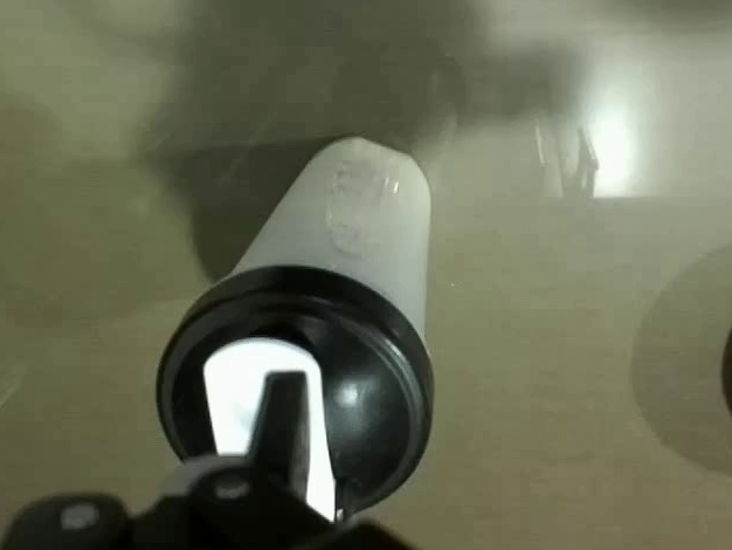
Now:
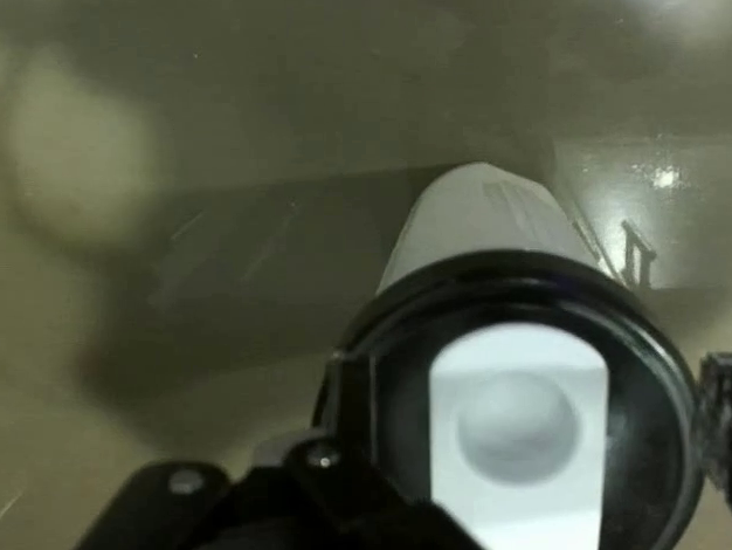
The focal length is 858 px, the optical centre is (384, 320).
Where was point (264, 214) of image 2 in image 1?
[184, 173]
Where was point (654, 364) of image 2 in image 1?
[384, 357]
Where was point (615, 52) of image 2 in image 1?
[468, 42]
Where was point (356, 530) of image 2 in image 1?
on the gripper
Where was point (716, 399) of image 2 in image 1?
on the gripper
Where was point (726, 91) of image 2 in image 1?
[562, 77]
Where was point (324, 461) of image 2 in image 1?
on the gripper
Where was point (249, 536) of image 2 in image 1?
on the gripper
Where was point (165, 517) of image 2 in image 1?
on the gripper
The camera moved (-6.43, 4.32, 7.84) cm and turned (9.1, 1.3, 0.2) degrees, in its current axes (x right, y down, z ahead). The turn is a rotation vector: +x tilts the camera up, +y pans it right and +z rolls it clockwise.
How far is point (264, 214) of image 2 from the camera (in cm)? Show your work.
Same point in image 1: (184, 173)
Lens distortion: small
Corrected for the turn = (184, 173) rotated by (-9.1, -1.3, -0.2) degrees = (166, 311)
Disparity in x = 166 − 264 = -98 px
Pixels from centre = 166 − 384 = -218 px
Depth = (focal length × move right − pixels from centre × move ahead) / disparity = (858 × (-6.43) − (-218) × 7.84) / (-98) = (-5516.94 − (-1709.12)) / (-98) = -3807.82 / (-98) = 38.9 cm
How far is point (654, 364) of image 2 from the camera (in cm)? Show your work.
Same point in image 1: (384, 357)
Lens distortion: small
Corrected for the turn = (384, 357) rotated by (-9.1, -1.3, -0.2) degrees = (365, 496)
Disparity in x = 365 − 654 = -289 px
Pixels from centre = 365 − 384 = -19 px
Depth = (focal length × move right − pixels from centre × move ahead) / disparity = (858 × (-6.43) − (-19) × 7.84) / (-289) = (-5516.94 − (-148.96)) / (-289) = -5367.98 / (-289) = 18.6 cm
